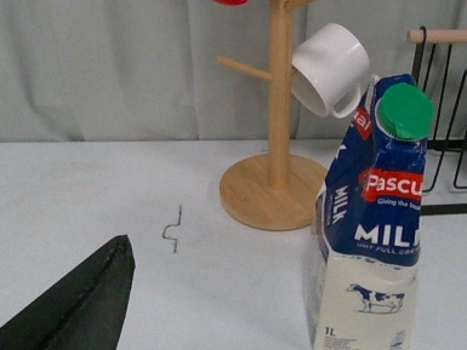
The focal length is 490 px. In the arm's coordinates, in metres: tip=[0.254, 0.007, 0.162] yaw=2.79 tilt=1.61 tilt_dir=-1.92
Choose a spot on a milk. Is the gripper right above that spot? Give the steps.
Milk: pixel (369, 229)
Where the gripper would land: below the image
Error right in the image: about 0.049 m
Error up in the image: about 0.145 m
Image right, in the arm's axes = (cos(yaw), sin(yaw)) = (cos(2.79), sin(2.79)) = (-0.939, 0.344)
Image up, in the arm's axes = (-sin(yaw), cos(yaw)) = (-0.344, -0.939)
Move = error right * image right + error up * image up = 0.049 * (-0.939, 0.344) + 0.145 * (-0.344, -0.939) = (-0.096, -0.119) m
Target = tip + move = (0.254, 0.007) + (-0.096, -0.119) = (0.158, -0.112) m
Length of the move = sqrt((-0.096)^2 + (-0.119)^2) = 0.153 m
Lined up (within 0.02 m)? 0.153 >= 0.02, so no
